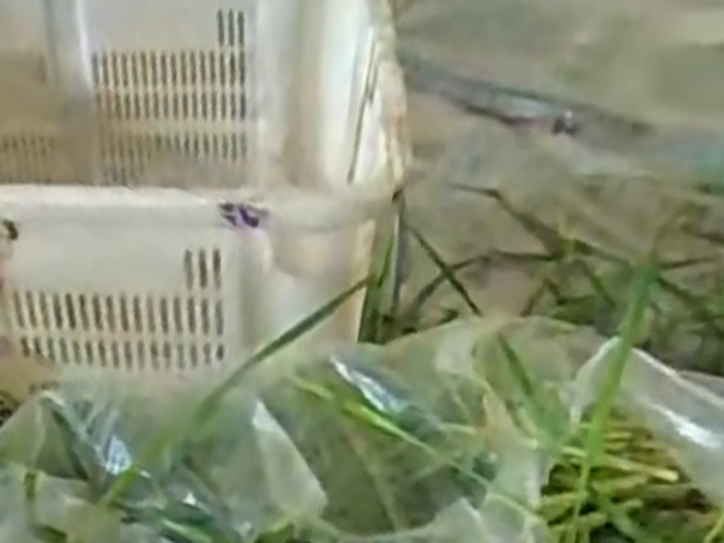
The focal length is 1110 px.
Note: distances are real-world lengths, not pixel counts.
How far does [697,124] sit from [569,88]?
10.93 inches

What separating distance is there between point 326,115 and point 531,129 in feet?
1.864

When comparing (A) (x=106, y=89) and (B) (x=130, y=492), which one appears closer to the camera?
(B) (x=130, y=492)

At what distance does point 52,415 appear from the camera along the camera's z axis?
0.726 m

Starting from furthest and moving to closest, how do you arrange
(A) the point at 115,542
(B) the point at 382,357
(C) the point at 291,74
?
(C) the point at 291,74 → (B) the point at 382,357 → (A) the point at 115,542

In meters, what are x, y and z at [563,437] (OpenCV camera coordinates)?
(0.130, 0.108, 0.752)

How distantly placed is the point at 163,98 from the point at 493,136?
1.982 ft

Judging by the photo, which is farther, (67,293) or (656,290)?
(656,290)

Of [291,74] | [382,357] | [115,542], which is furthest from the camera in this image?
[291,74]

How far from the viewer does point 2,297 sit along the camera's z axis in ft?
2.809

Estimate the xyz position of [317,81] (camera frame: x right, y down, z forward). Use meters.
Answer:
(-0.045, -0.194, 1.132)

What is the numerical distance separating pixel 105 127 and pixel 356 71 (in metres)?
0.344

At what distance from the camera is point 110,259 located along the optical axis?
32.73 inches

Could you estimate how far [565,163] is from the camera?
1.590 metres

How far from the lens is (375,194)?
34.55 inches

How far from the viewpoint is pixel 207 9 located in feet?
3.611

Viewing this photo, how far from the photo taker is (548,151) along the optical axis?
1.620m

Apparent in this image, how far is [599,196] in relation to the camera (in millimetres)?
1551

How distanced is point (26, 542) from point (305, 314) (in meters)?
0.325

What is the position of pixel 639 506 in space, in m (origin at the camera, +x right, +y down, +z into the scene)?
(0.178, 0.152, 0.758)

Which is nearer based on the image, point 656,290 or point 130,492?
point 130,492

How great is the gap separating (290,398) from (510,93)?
1.048 metres

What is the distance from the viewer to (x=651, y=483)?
2.530 ft
